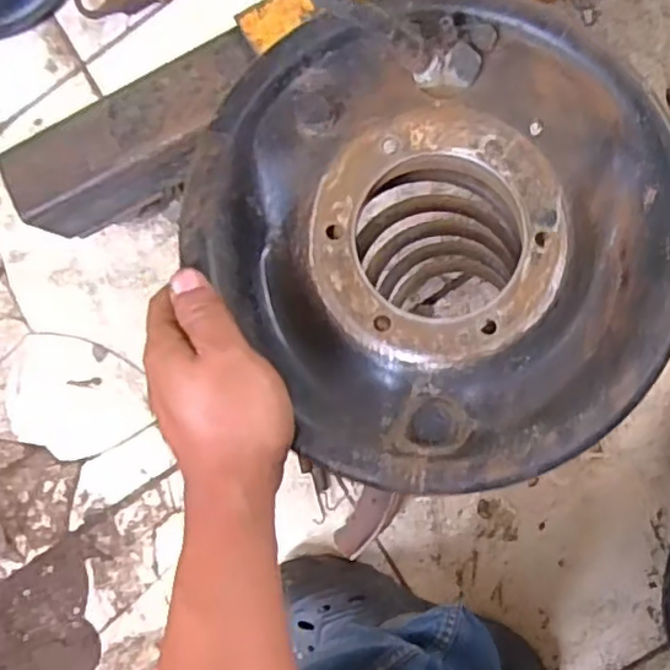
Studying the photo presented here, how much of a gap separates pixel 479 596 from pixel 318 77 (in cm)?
48.6

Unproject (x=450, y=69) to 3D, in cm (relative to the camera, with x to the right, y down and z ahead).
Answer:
(6.6, -14.1, 38.4)

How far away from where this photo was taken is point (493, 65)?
38.7 cm

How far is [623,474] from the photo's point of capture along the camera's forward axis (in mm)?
614

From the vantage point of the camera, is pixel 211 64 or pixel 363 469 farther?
pixel 211 64

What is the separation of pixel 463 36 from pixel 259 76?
0.368 ft

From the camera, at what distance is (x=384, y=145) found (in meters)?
0.392

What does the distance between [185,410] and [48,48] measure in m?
0.605

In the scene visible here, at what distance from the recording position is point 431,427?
372mm

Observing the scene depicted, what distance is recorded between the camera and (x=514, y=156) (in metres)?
0.378

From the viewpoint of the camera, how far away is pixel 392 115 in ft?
1.299

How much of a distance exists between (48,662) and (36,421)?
0.260m

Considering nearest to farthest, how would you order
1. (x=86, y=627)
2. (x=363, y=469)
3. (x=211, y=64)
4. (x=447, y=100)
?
(x=363, y=469) → (x=447, y=100) → (x=211, y=64) → (x=86, y=627)

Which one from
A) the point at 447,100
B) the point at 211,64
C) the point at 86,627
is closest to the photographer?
the point at 447,100

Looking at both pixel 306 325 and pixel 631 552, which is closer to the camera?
pixel 306 325

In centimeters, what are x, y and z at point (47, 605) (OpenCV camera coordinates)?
(-29.9, 29.5, 79.1)

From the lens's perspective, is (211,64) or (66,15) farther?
(66,15)

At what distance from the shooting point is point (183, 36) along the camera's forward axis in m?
0.805

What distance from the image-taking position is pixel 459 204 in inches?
19.33

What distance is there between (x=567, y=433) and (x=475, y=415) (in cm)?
5.3

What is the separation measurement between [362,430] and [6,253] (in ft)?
1.912

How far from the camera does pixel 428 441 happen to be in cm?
37.2

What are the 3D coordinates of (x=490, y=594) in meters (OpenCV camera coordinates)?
(0.154, 0.255, 0.642)
